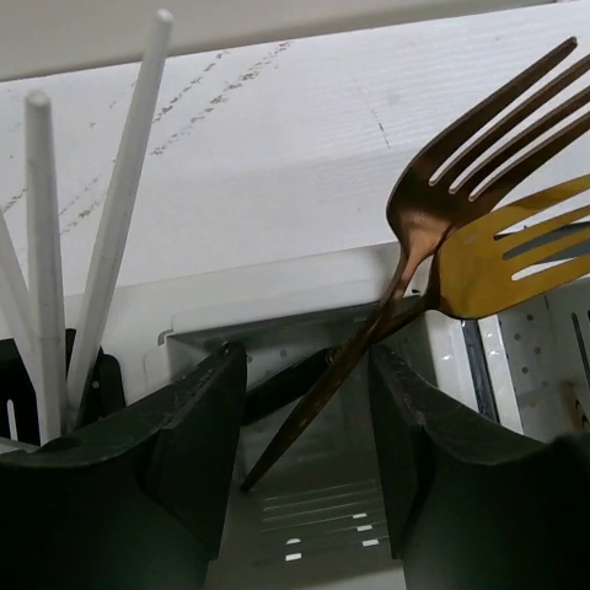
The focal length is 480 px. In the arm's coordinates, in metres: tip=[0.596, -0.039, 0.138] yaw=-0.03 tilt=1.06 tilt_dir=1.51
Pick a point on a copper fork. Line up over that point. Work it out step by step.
Copper fork: pixel (429, 203)
Spot straight below the gripper: (301, 361)
Offset right in the picture ≈ 0.032 m
Offset up in the picture ≈ 0.038 m
Picture right, in the arm's axes = (cos(yaw), sin(yaw)) = (cos(-0.03), sin(-0.03)) = (1.000, -0.030)
Picture up, in the arm's axes = (-sin(yaw), cos(yaw)) = (0.030, 1.000)
Move = offset right · picture right + offset up · picture up = 0.032 · (1.000, -0.030) + 0.038 · (0.030, 1.000) = (0.033, 0.037) m
Goal = tip + move = (0.596, -0.039) + (0.033, 0.037) = (0.629, -0.002) m
Length of the move = √(0.033² + 0.037²) = 0.050 m
Lined up before the move (within 0.02 m)? 0.050 ≥ 0.02, so no
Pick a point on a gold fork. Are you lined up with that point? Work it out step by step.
Gold fork: pixel (479, 271)
Spot straight below the gripper: (301, 361)
Offset right in the picture ≈ 0.044 m
Offset up in the picture ≈ 0.019 m
Picture right, in the arm's axes = (cos(yaw), sin(yaw)) = (cos(-0.03), sin(-0.03)) = (1.000, -0.030)
Picture up, in the arm's axes = (-sin(yaw), cos(yaw)) = (0.030, 1.000)
Move = offset right · picture right + offset up · picture up = 0.044 · (1.000, -0.030) + 0.019 · (0.030, 1.000) = (0.045, 0.018) m
Goal = tip + move = (0.596, -0.039) + (0.045, 0.018) = (0.641, -0.021) m
Length of the move = √(0.045² + 0.018²) = 0.048 m
Lined up (within 0.02 m)? 0.048 ≥ 0.02, so no
